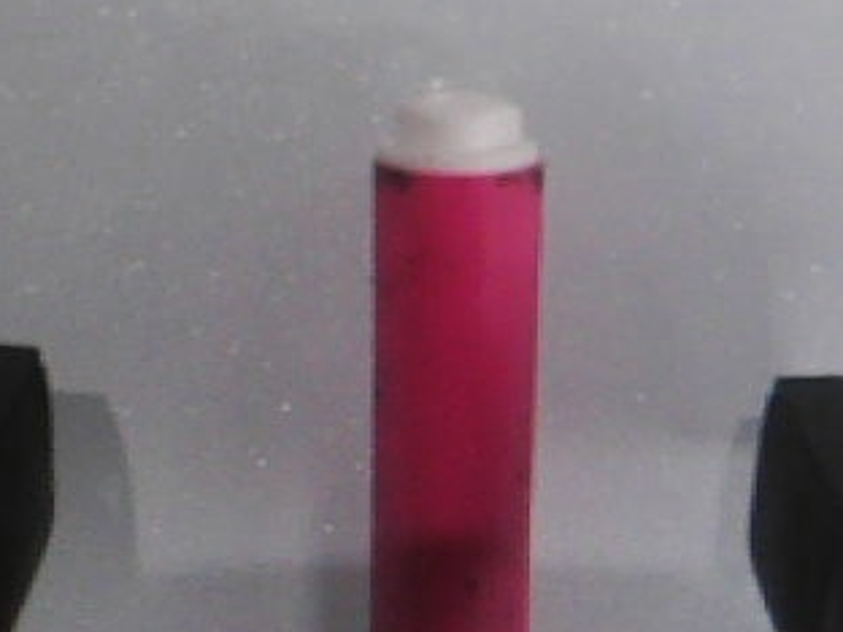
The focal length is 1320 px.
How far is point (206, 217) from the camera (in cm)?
13.7
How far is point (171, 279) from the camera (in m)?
0.138
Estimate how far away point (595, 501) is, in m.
0.141
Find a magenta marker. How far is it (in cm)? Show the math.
Pixel: (460, 168)
Endpoints: (373, 473), (530, 475)
Apparent size = √((530 − 373)² + (475 − 473)²) = 157 px
True size ≈ 1.6 cm
Distance from the camera = focal length × true size ÷ apparent size = 1320 × 1.6 ÷ 157 = 13.5 cm
